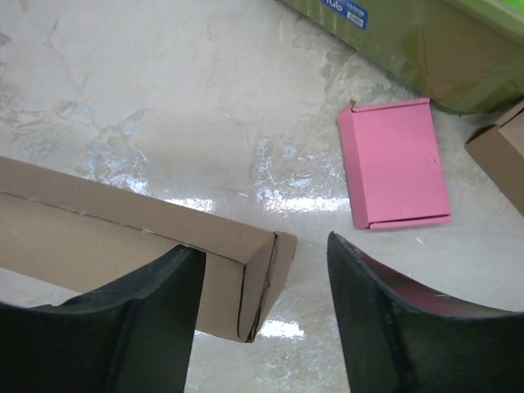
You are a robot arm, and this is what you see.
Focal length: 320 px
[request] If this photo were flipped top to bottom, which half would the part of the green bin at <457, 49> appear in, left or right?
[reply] right
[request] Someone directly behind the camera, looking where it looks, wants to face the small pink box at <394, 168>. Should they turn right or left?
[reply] right
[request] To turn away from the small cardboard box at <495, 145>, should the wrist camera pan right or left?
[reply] left
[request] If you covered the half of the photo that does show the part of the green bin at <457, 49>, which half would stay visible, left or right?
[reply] left
